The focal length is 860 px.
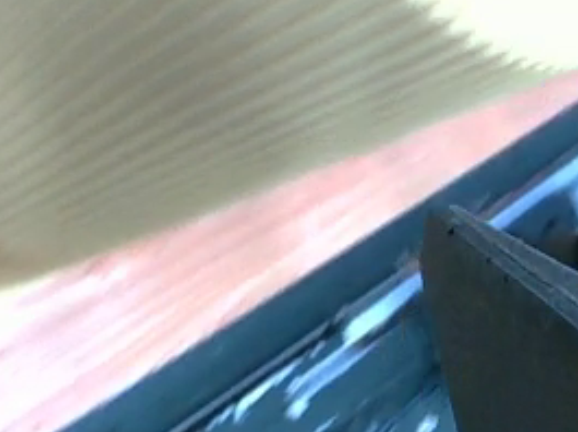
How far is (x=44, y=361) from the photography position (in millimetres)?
392

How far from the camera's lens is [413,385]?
1.772 feet

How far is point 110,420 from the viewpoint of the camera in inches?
16.31

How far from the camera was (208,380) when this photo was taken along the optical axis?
45.4 cm

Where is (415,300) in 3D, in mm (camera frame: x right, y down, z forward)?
(76, 50, 552)

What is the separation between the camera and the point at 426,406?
53.7 cm

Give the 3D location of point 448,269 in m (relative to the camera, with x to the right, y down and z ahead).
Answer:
(0.025, 0.008, 0.141)

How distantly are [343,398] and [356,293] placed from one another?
65 mm

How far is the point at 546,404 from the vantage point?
0.350 ft

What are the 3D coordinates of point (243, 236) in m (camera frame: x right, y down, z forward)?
(-0.026, 0.011, 0.475)

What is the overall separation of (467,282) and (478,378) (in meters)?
0.01

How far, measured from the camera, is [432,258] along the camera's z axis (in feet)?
0.49

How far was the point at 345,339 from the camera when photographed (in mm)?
513

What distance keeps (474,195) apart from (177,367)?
0.878 feet

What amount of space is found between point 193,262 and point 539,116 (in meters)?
0.34

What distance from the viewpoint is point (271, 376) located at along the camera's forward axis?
478mm
